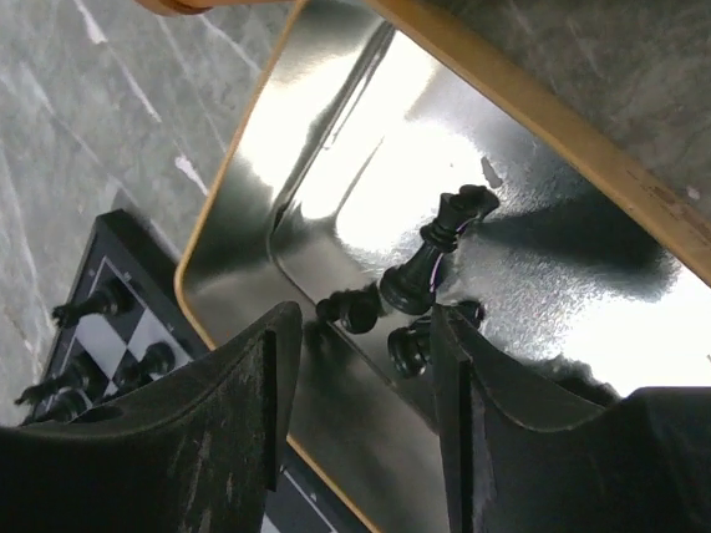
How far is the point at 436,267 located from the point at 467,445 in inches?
3.59

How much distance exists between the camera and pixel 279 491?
0.240 m

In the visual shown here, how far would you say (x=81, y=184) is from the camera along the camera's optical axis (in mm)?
281

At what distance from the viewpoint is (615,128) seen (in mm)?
138

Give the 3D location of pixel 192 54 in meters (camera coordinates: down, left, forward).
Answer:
(-0.083, 0.064, 0.212)

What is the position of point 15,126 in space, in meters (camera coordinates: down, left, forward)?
(-0.076, 0.183, 0.298)

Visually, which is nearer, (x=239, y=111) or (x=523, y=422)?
(x=523, y=422)

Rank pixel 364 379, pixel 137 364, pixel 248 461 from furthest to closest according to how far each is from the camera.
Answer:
pixel 137 364, pixel 364 379, pixel 248 461

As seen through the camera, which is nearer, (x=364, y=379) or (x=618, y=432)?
(x=618, y=432)

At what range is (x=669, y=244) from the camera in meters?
0.094

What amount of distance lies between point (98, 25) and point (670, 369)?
257 millimetres

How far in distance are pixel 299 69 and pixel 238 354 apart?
0.077 m

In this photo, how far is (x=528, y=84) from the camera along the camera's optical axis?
133 millimetres

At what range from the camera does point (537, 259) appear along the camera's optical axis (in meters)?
0.157

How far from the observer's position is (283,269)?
0.213m

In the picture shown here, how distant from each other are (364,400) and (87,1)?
0.675 ft

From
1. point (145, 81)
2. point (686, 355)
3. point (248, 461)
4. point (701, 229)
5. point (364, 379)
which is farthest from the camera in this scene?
point (145, 81)

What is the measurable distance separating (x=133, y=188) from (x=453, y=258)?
0.163 metres

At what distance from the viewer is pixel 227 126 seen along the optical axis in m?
0.214

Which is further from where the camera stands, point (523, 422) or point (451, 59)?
point (451, 59)

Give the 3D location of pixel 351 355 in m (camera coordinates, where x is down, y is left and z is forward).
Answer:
(0.033, 0.001, 0.205)

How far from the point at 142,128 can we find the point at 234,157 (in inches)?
4.53

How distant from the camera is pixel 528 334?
0.167 m
